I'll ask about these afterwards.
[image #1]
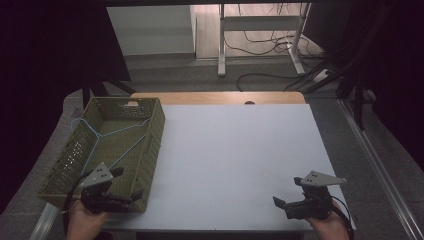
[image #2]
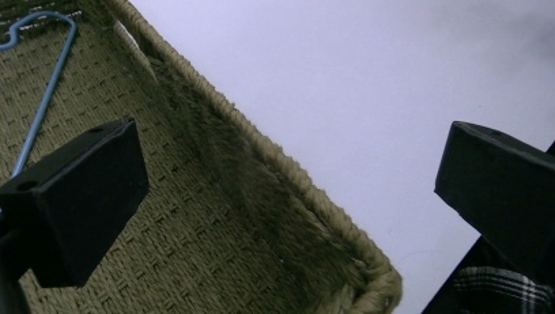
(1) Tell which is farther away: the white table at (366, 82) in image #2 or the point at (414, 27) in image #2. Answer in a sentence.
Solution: Of the white table at (366, 82) in image #2 and the point at (414, 27) in image #2, the camera is farther from the point at (414, 27) in image #2.
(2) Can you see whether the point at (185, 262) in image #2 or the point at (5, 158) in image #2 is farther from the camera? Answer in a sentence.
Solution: Between the point at (185, 262) in image #2 and the point at (5, 158) in image #2, the greater distance from the camera belongs to the point at (5, 158) in image #2.
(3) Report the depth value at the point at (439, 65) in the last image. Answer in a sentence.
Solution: The z-distance from the camera to the point at (439, 65) in the last image is 12.8 inches.
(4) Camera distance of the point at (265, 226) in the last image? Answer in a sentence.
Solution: From where the picture was taken, the point at (265, 226) in the last image is about 6.7 inches away.
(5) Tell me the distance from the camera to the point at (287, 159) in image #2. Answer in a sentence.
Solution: The point at (287, 159) in image #2 sits 3.8 inches from the camera.
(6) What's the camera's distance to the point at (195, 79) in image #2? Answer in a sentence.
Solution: Along the camera's viewing axis, the point at (195, 79) in image #2 is 4.7 inches out.
